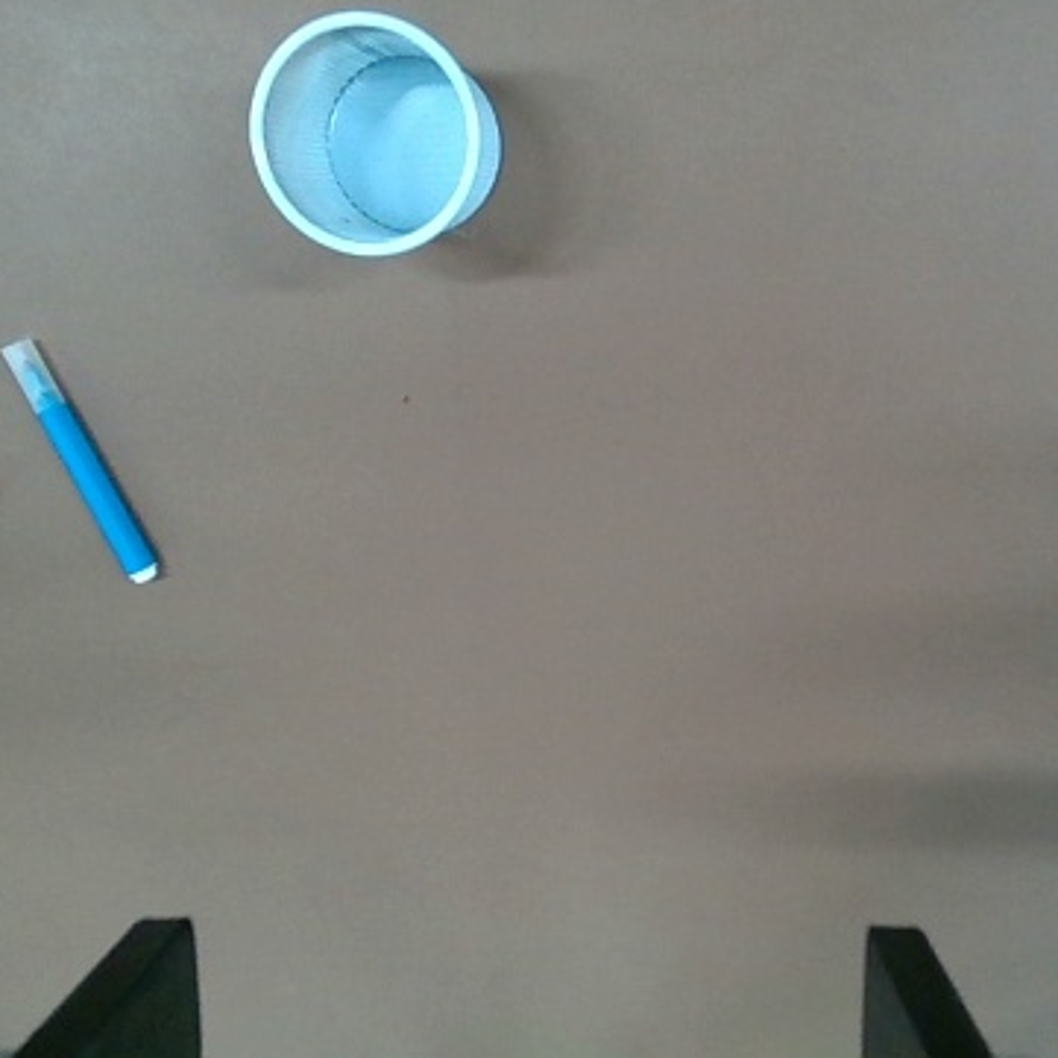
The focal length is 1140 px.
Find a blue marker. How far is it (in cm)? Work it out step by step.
Pixel: (21, 359)
Edges: (17, 343), (148, 579)
Size in the image = √((148 - 17)² + (579 - 343)²) = 270 px
Physical size ≈ 13.2 cm
Depth = focal length × physical size / size in the image = 1140 × 13.2 / 270 = 55.7 cm
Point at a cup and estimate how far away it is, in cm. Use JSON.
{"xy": [373, 139], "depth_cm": 52.3}
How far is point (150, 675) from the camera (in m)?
0.610
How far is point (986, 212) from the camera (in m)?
0.533
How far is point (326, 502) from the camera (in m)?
0.580
